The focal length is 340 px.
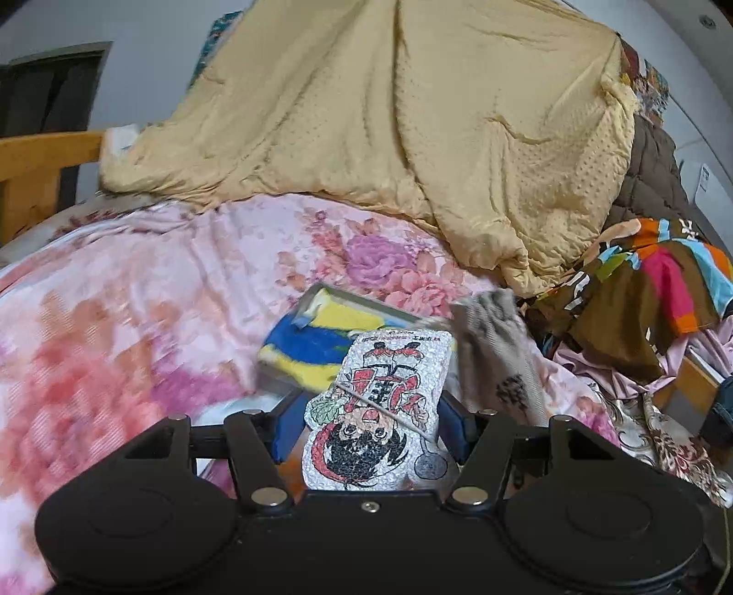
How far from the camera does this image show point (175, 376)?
0.858 ft

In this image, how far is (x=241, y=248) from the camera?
0.517 meters

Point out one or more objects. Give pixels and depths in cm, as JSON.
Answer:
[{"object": "multicoloured striped garment", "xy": [641, 293], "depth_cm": 46.9}, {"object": "pink floral bedspread", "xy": [183, 283], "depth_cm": 37.2}, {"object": "tan quilt", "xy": [412, 114], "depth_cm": 75.9}]

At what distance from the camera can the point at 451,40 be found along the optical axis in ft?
2.548

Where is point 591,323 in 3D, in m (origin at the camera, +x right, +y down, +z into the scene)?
(0.391, 0.014, 0.517)

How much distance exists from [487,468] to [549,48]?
135.0 centimetres

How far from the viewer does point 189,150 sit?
0.628m

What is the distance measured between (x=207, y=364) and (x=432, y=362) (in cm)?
24.9

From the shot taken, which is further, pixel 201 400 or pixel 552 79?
pixel 552 79

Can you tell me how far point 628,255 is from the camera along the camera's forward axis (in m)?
0.547

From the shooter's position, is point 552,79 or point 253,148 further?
point 552,79

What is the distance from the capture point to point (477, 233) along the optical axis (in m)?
0.626

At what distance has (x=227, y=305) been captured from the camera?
41.2 cm

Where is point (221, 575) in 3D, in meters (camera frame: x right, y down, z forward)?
(-0.022, 0.039, 0.037)

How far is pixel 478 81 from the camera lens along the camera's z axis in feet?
2.662

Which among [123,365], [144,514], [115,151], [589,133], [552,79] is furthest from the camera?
[552,79]

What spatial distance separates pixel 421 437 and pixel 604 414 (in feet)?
1.502

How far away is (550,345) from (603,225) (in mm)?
328
